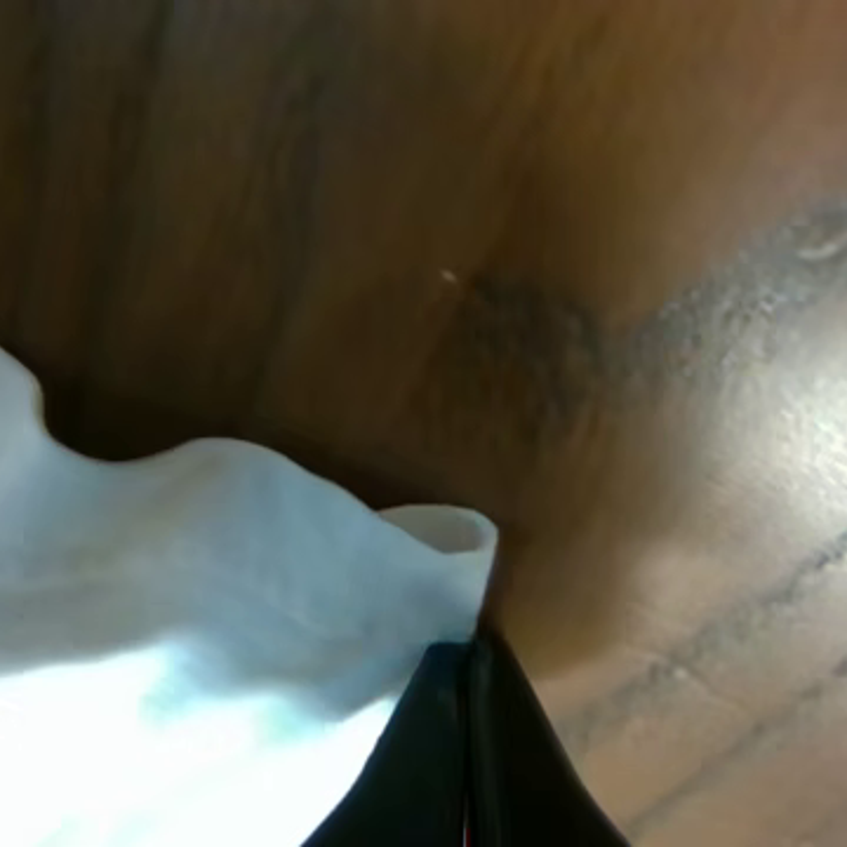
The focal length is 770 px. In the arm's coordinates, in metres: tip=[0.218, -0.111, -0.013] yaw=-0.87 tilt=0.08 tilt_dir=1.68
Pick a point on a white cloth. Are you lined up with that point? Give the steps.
White cloth: at (69, 648)
Going straight down, the gripper lands at: (468, 688)
Error right in the image ≈ -0.051 m
Error up in the image ≈ 0.005 m
Image right, in the arm's axes = (cos(yaw), sin(yaw)) = (cos(-0.87), sin(-0.87)) = (0.645, -0.764)
Image up, in the arm's axes = (-sin(yaw), cos(yaw)) = (0.764, 0.645)
Move = error right × image right + error up × image up = -0.051 × (0.645, -0.764) + 0.005 × (0.764, 0.645) = (-0.029, 0.042) m
New position = tip + move = (0.218, -0.111) + (-0.029, 0.042) = (0.189, -0.069) m
Length of the move = √((-0.029)² + 0.042²) = 0.051 m
Lined up (within 0.02 m)? 0.051 ≥ 0.02, so no
